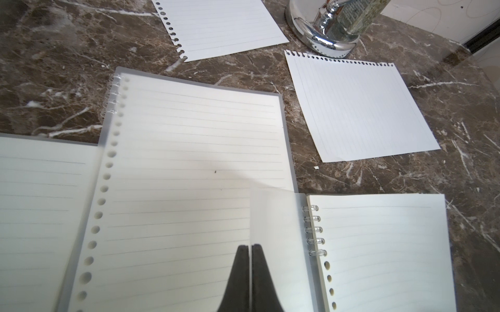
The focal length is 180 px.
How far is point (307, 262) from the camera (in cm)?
16.6
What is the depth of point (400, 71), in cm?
35.3
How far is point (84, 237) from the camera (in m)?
0.129
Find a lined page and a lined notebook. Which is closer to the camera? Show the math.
Lined page: at (212, 28), depth ≈ 25.2 cm
Lined notebook: at (47, 178), depth ≈ 13.6 cm
Comparison: 13.6 < 25.2
Closer to the camera: lined notebook
